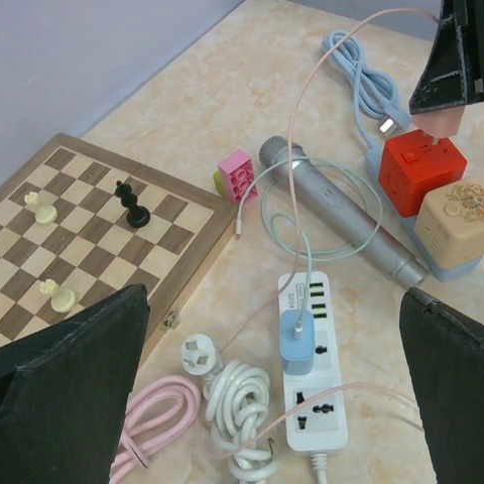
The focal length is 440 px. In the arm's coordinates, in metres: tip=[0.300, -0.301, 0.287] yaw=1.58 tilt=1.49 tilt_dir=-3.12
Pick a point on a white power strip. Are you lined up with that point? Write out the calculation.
White power strip: at (317, 426)
Spot straight below the gripper: (304, 440)
Offset right in the picture ~ 0.011 m
Offset up in the picture ~ 0.011 m
Picture right, in the arm's axes = (cos(yaw), sin(yaw)) = (cos(1.58), sin(1.58)) = (-0.009, 1.000)
Picture up, in the arm's axes = (-sin(yaw), cos(yaw)) = (-1.000, -0.009)
Move = offset right * picture right + offset up * picture up = 0.011 * (-0.009, 1.000) + 0.011 * (-1.000, -0.009) = (-0.011, 0.011) m
Target = tip + move = (0.300, -0.301) + (-0.011, 0.011) = (0.289, -0.290) m
Length of the move = sqrt((-0.011)**2 + 0.011**2) = 0.016 m
Lined up (within 0.02 m)? 0.016 < 0.02, so yes
